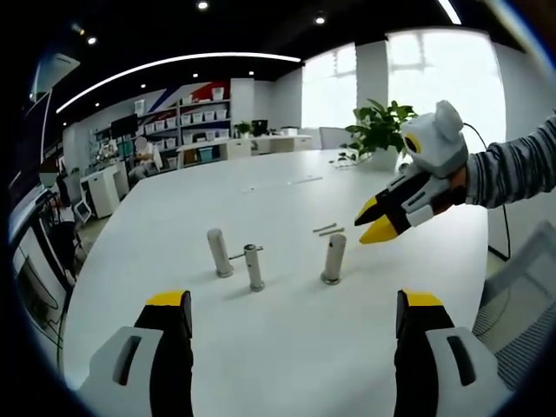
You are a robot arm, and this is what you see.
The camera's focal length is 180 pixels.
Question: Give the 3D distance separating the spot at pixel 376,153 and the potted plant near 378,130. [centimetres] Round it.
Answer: around 11 cm

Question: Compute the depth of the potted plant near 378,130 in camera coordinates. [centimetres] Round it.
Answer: around 72 cm

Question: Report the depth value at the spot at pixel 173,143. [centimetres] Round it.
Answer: around 396 cm

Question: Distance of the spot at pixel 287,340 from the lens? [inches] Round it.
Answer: around 6 in

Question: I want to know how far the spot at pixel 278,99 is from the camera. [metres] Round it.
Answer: around 4.79 m

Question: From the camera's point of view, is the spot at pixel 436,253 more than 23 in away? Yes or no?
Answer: no

